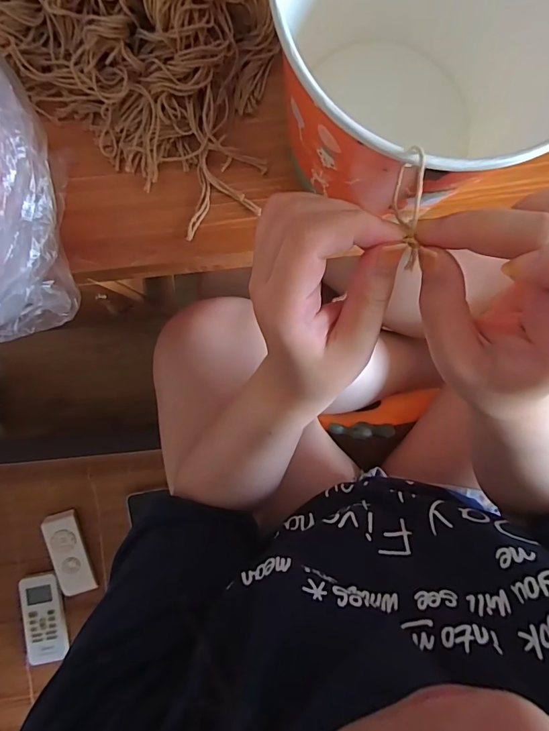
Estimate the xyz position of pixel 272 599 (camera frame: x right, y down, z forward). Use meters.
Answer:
(-0.002, 0.153, 0.268)

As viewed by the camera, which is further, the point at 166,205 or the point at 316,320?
the point at 166,205

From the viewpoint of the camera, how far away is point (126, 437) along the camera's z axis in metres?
1.050

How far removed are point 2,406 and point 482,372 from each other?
1124mm

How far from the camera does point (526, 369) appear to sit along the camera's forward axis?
6.95 inches

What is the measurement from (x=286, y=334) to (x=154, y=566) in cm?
23.5

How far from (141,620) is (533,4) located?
433mm

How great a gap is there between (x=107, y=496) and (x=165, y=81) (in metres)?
0.581

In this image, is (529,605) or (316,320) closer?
(316,320)

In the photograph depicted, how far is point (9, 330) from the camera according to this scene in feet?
0.958

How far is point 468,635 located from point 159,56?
0.410 m

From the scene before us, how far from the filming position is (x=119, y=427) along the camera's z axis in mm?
1044

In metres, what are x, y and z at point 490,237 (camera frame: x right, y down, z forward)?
(0.085, -0.050, 0.161)

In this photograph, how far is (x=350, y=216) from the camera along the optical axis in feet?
0.558

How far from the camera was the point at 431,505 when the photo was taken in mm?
342

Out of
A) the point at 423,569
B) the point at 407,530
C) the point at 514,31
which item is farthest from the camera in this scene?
the point at 407,530

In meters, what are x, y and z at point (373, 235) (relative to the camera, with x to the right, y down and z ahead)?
(0.041, -0.054, 0.171)

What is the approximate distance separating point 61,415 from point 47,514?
0.424m

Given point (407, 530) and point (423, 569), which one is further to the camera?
point (407, 530)

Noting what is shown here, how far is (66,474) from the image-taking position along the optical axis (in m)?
0.618

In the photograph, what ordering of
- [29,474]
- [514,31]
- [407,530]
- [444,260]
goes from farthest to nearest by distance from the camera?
[29,474], [407,530], [514,31], [444,260]

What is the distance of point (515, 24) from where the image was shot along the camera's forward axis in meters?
0.234

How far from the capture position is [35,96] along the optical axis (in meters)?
0.287
